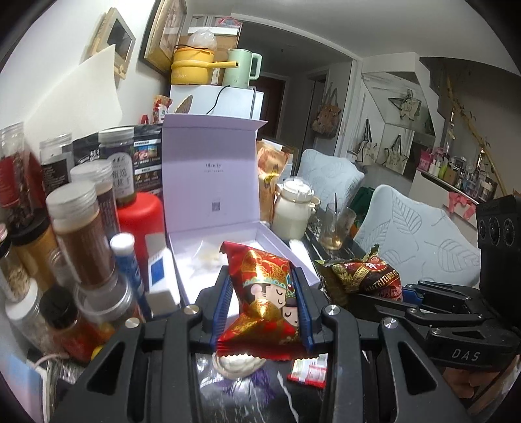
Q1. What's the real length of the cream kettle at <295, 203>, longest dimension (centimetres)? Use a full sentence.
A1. Lengthwise, the cream kettle at <295, 203> comes in at around 15.7 centimetres.

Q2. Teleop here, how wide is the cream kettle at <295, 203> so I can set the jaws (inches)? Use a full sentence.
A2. To fit around the cream kettle at <295, 203>, the fingers should spread 4.1 inches.

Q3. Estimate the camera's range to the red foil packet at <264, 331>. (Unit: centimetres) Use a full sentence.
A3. From where the picture was taken, the red foil packet at <264, 331> is about 7.4 centimetres away.

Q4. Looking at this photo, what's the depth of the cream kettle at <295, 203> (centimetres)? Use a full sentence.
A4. The distance between the lens and the cream kettle at <295, 203> is 47.2 centimetres.

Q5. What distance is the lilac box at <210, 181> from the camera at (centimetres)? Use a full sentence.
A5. The distance from the camera to the lilac box at <210, 181> is 41.4 centimetres.

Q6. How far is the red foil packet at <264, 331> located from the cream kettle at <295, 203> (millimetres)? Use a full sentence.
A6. The segment joining the red foil packet at <264, 331> and the cream kettle at <295, 203> has a length of 416 millimetres.

